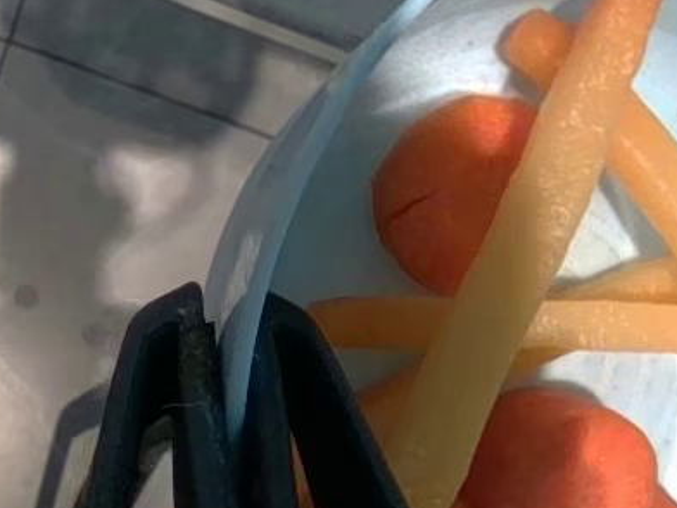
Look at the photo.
| true distance the scraps at <570, 318> to point <11, 38> (centimeters) | 95.1 |
| point <31, 140> ↔ point <398, 184> distance (centimeters) | 93.2 |
| far object the scraps at <570, 318> vs point <11, 38> | point <11, 38> |
| extra depth of point <31, 140> over point <439, 104> (centimeters) | 87.4 |
| estimated depth of point <398, 184> (centimeters) | 16.6 |
| point <529, 23> camera depth (centimeters) | 16.5 |
